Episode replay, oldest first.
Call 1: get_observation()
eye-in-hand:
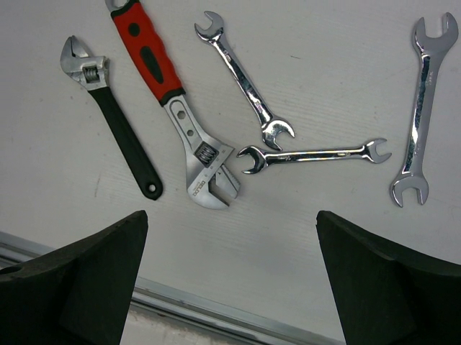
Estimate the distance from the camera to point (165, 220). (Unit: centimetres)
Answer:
roughly 30.5 cm
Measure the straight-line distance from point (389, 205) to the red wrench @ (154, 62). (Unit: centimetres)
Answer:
roughly 27.3 cm
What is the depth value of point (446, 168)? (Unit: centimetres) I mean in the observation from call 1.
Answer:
roughly 27.1 cm
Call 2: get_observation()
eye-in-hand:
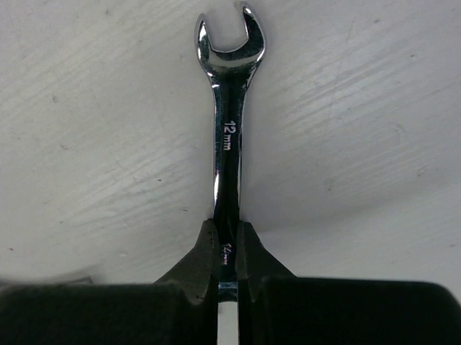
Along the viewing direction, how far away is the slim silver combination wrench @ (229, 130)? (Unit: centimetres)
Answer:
roughly 12.5 cm
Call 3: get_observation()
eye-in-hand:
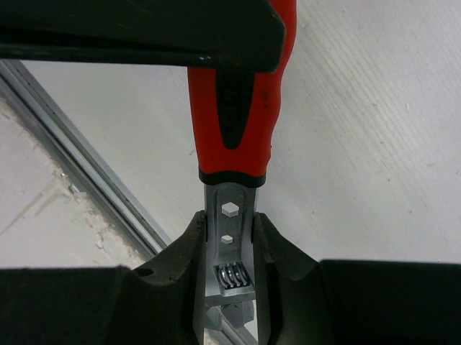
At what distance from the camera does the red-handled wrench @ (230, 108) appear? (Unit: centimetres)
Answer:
roughly 9.7 cm
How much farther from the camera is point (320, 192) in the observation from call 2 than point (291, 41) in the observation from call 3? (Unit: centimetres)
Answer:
5.3 cm
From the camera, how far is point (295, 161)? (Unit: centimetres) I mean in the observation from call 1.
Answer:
roughly 28.5 cm
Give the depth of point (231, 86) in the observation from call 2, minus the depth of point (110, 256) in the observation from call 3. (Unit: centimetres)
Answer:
-17.5 cm
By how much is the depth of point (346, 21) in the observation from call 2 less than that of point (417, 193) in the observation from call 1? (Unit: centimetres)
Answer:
16.4 cm
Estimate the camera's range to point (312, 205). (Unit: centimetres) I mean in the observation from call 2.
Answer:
roughly 14.2 cm
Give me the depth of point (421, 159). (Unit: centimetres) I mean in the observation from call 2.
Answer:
roughly 13.2 cm
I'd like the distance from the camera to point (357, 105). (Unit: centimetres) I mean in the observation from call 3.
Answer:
roughly 21.1 cm
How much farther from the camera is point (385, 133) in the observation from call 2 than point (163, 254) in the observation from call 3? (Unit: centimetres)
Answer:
3.8 cm
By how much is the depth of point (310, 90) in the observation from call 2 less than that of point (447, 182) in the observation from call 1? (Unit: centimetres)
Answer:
15.1 cm
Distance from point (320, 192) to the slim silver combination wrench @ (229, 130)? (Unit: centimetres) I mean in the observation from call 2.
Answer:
roughly 4.9 cm
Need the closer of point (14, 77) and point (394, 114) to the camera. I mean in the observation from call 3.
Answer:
point (394, 114)
